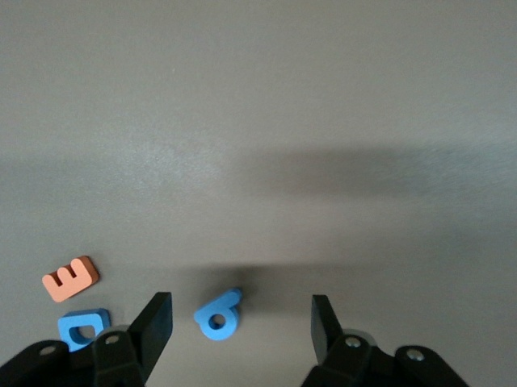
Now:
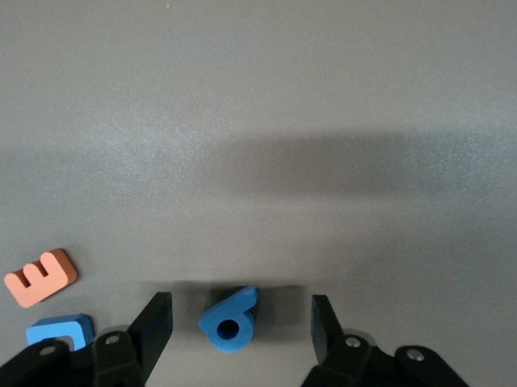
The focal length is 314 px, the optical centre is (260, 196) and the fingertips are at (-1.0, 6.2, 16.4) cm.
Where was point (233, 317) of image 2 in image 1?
[221, 312]
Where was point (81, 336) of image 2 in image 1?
[101, 326]
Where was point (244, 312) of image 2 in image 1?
[230, 308]
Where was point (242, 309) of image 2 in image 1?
[228, 305]
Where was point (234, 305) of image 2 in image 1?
[222, 302]
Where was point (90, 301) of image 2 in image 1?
[108, 298]
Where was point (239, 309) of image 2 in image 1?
[225, 305]
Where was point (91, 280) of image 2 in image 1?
[110, 281]
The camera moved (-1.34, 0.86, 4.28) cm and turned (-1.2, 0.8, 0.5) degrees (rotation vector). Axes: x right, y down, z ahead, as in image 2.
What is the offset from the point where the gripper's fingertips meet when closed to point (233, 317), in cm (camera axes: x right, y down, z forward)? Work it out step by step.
Match in image 1: (221, 312)
Lens distortion: small
With the camera's turn undone = (221, 312) rotated by (1.2, -0.8, -0.5) degrees = (218, 305)
Parallax in x = 218 − 233 = -15 px
Pixels from centre = 218 − 260 = -42 px
Depth = (focal length × move right − pixels from centre × move ahead) / parallax = (314 × (-1.34) − (-42) × 4.28) / (-15) = (-420.76 − (-179.76)) / (-15) = -241 / (-15) = 16.1 cm
Right of the camera = (x − centre x) × depth / focal length = (233 − 260) × 16.1 / 314 = -1.4 cm
Down from the camera = (y − centre y) × depth / focal length = (317 − 196) × 16.1 / 314 = 6.2 cm
Offset = (right, down, depth) − fingertips = (-1.4, 6.2, 16.1) − (-1.0, 6.2, 16.4) = (-0.4, 0.0, -0.3) cm
Is that point where the fingertips would close? yes
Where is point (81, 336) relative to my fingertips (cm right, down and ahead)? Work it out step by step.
Match in image 1: (101, 326)
Lens distortion: small
With the camera's turn undone = (101, 326) rotated by (1.2, -0.8, -0.5) degrees = (98, 321)
Parallax in x = 98 − 81 = 17 px
Pixels from centre = 98 − 260 = -162 px
Depth = (focal length × move right − pixels from centre × move ahead) / parallax = (314 × (-1.34) − (-162) × 4.28) / 17 = (-420.76 − (-693.36)) / 17 = 272.6 / 17 = 16.0 cm
Right of the camera = (x − centre x) × depth / focal length = (81 − 260) × 16.0 / 314 = -9.1 cm
Down from the camera = (y − centre y) × depth / focal length = (336 − 196) × 16.0 / 314 = 7.1 cm
Offset = (right, down, depth) − fingertips = (-9.1, 7.1, 16.0) − (-1.0, 6.2, 16.4) = (-8.1, 0.9, -0.4) cm
Is that point where the fingertips would close? no
